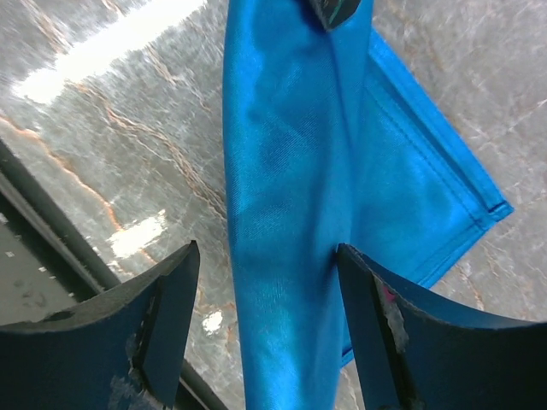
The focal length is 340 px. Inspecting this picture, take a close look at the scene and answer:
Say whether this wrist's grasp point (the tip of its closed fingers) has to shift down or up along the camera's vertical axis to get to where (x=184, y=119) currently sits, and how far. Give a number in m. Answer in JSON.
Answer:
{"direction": "up", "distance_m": 0.058}

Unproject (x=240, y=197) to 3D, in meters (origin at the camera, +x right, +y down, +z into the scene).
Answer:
(-0.013, -0.003, 0.139)

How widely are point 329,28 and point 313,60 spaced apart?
0.014 metres

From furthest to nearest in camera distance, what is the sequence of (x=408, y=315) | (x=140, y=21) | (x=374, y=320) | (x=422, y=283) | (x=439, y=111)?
1. (x=422, y=283)
2. (x=439, y=111)
3. (x=140, y=21)
4. (x=374, y=320)
5. (x=408, y=315)

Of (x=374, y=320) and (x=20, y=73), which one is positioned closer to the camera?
(x=374, y=320)

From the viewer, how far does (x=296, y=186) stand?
0.465 ft

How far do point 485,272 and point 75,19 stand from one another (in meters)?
0.239

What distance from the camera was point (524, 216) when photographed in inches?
7.19

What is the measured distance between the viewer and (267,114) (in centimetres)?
13.6

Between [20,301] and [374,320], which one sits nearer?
[374,320]

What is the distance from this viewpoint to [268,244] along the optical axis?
0.467ft

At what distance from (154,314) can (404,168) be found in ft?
0.429

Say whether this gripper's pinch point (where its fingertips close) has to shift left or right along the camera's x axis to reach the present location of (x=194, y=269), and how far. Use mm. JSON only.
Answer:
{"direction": "left", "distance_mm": 31}

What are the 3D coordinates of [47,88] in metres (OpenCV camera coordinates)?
(-0.092, -0.048, 0.135)

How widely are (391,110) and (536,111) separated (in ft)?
0.247

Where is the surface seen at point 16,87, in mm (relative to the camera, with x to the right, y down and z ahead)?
(-103, -48, 133)

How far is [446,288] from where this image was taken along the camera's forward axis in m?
0.193

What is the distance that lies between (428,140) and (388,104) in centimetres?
2.8

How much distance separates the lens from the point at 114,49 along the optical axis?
0.436 ft

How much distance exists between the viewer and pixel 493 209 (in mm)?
177

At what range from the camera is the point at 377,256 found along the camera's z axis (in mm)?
179

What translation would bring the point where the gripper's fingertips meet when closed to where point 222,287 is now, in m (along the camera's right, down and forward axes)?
(-0.024, 0.022, 0.027)

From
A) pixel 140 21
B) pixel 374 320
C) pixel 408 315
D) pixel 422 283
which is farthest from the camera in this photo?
pixel 422 283

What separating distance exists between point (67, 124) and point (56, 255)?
64 mm

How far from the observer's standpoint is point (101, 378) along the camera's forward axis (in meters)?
0.065

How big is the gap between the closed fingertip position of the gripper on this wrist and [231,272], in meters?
0.034

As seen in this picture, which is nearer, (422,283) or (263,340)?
(263,340)
